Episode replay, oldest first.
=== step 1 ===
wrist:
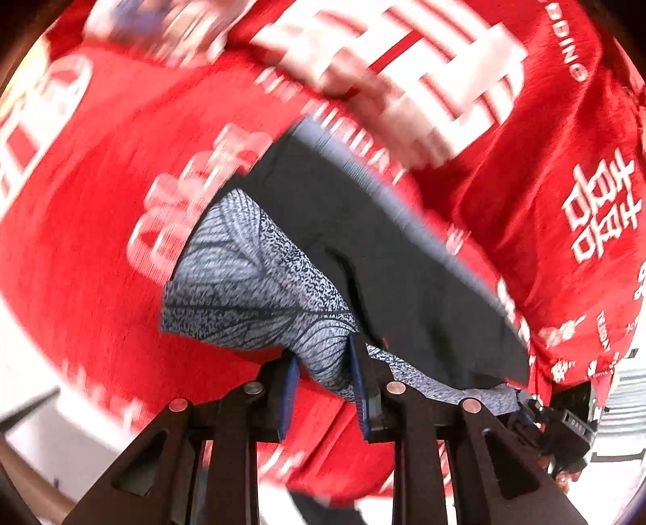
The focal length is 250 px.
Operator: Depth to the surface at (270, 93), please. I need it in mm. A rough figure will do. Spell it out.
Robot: two hundred sixty-six millimetres
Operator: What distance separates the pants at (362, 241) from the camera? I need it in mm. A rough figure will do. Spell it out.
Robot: two hundred seventy-two millimetres
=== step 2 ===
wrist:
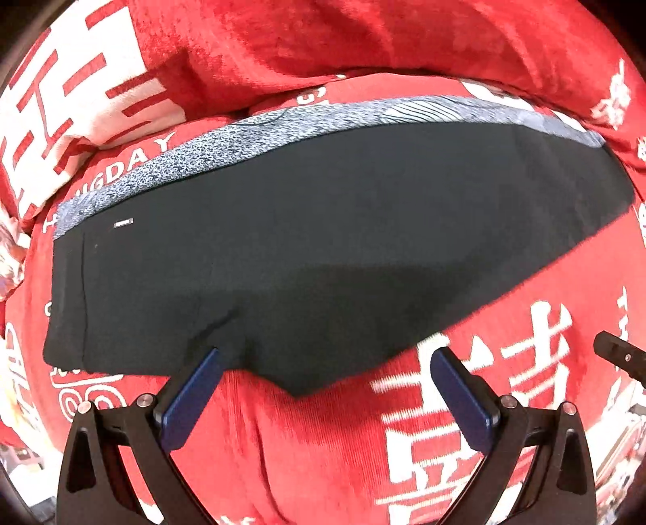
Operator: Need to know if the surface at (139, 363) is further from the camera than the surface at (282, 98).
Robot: no
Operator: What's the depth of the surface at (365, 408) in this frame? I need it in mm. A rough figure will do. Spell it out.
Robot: one hundred fifty-two millimetres
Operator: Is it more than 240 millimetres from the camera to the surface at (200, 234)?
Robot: no
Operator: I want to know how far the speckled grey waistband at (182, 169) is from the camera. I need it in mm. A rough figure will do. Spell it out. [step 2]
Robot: one hundred seventy-three millimetres
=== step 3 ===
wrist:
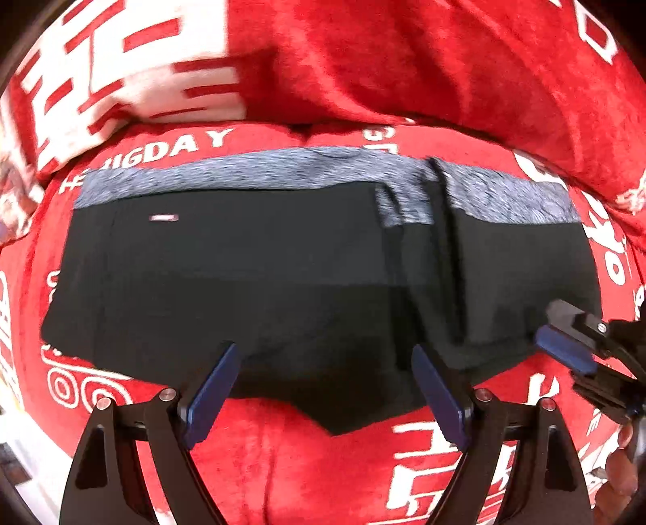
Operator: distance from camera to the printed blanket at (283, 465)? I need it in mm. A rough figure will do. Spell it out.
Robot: one hundred sixty-one millimetres
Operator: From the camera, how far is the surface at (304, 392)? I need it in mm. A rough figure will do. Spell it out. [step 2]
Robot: one hundred forty-four millimetres
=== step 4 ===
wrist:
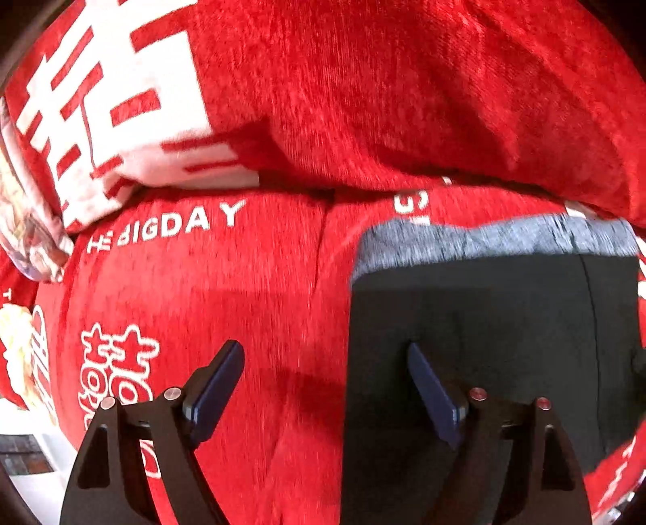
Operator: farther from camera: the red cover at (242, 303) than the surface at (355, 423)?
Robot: yes
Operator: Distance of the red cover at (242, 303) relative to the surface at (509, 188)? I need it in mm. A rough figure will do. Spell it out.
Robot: two hundred eighty-four millimetres
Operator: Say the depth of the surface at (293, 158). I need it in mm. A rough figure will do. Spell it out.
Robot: one hundred seventy-four millimetres
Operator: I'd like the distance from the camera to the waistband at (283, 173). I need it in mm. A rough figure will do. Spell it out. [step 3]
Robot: one hundred eighty-seven millimetres
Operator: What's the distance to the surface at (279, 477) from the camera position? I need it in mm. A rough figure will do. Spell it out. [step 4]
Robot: one hundred sixty-three millimetres
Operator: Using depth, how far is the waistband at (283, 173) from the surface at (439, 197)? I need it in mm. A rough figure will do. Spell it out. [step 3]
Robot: one hundred twenty-four millimetres
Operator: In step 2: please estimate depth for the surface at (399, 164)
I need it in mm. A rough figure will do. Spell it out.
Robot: one hundred seventy-three millimetres
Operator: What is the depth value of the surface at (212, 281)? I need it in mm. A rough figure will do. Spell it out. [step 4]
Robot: two hundred twenty millimetres
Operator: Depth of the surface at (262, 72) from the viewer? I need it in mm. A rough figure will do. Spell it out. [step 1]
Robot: two hundred sixty-two millimetres
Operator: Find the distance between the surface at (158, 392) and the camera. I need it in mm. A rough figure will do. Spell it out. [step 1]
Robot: one hundred fifty-five millimetres
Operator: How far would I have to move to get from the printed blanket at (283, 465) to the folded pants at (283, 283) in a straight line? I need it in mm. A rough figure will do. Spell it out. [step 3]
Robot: one hundred fifty-two millimetres
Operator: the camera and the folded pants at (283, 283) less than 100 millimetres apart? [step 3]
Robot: no
